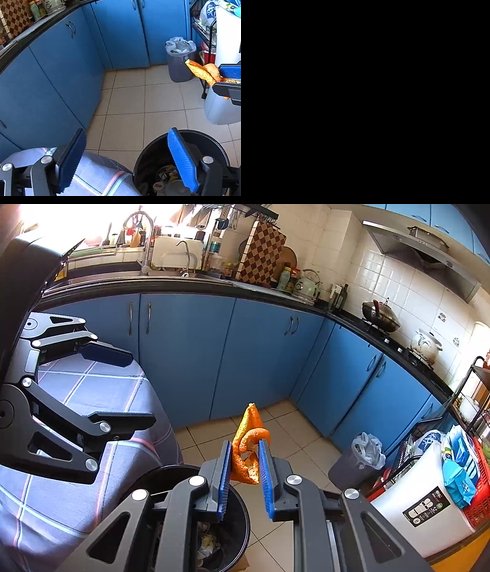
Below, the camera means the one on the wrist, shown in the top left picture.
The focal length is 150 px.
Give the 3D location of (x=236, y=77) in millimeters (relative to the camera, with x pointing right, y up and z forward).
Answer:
(116, 20, 112)

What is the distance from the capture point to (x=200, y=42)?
0.977 metres

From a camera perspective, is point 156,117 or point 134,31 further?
point 134,31

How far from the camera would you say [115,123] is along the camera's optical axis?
1033 millimetres

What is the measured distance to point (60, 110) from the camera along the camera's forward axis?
75.4cm

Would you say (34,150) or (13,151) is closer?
(34,150)

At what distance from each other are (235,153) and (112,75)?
48.90 inches

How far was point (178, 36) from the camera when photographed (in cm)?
107.8

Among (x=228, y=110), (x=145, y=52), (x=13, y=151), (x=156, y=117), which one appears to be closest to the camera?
(x=13, y=151)

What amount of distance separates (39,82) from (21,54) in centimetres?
16.2

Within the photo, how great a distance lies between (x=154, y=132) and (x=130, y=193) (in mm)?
741

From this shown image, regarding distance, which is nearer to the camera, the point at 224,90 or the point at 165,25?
the point at 224,90

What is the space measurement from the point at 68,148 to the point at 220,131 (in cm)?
96.5

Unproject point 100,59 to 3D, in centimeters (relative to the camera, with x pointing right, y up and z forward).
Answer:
(-18.9, 36.2, 136.0)

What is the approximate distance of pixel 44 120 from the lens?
62.6 centimetres

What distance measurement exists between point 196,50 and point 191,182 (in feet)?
3.848

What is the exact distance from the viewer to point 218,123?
0.783 meters

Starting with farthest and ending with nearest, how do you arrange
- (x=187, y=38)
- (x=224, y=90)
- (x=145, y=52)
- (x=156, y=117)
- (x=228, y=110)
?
(x=145, y=52)
(x=187, y=38)
(x=156, y=117)
(x=228, y=110)
(x=224, y=90)

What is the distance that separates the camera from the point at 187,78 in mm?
1114

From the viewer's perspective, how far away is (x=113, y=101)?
1191mm

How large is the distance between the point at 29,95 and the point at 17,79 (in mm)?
96

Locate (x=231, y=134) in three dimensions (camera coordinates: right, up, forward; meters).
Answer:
(0.701, -0.236, 0.709)

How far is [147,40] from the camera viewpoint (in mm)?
1157
